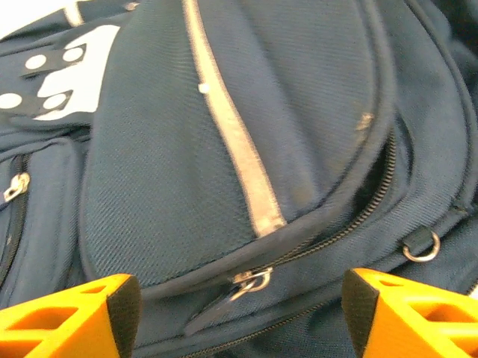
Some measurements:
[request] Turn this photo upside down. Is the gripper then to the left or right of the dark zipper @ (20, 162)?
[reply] left
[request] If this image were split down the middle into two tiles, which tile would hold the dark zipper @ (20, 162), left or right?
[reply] left
